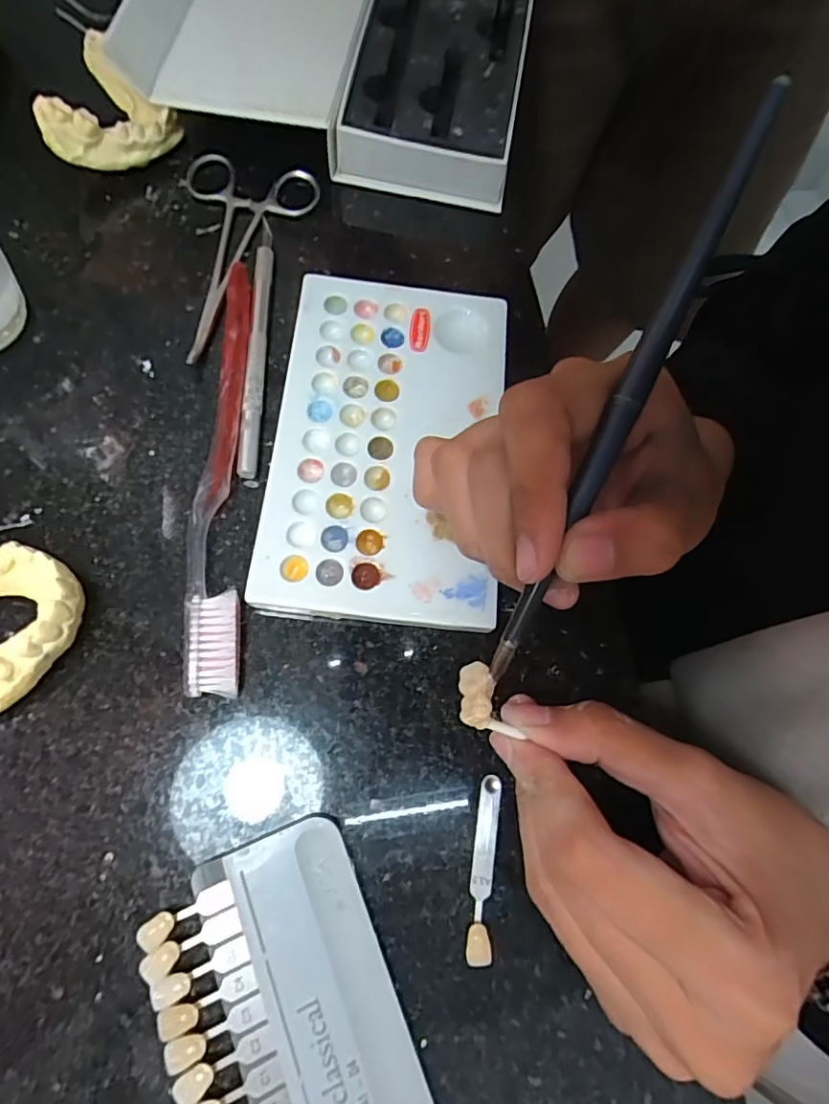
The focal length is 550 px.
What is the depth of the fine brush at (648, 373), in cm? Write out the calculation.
Edge pixels: (783, 75), (493, 682)
Physical size across the view ≈ 17.6 cm
Apparent size = √((783 - 493)² + (682 - 75)²) = 673 px
Distance from the camera = focal length · physical size / apparent size = 550 · 17.6 / 673 = 14.4 cm
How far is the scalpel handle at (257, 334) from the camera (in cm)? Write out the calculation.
Edge pixels: (267, 221), (246, 480)
Physical size across the view ≈ 11.5 cm
Apparent size = √((267 - 246)² + (480 - 221)²) = 260 px
Distance from the camera = focal length · physical size / apparent size = 550 · 11.5 / 260 = 24.3 cm
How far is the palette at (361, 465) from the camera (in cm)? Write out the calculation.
Edge pixels: (379, 282), (379, 624)
Physical size across the view ≈ 14.3 cm
Apparent size = 624 - 282 = 342 px
Distance from the camera = focal length · physical size / apparent size = 550 · 14.3 / 342 = 23.0 cm
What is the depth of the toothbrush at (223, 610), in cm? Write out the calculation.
Edge pixels: (231, 268), (218, 696)
Physical size across the view ≈ 17.4 cm
Apparent size = √((231 - 218)² + (696 - 268)²) = 428 px
Distance from the camera = focal length · physical size / apparent size = 550 · 17.4 / 428 = 22.4 cm
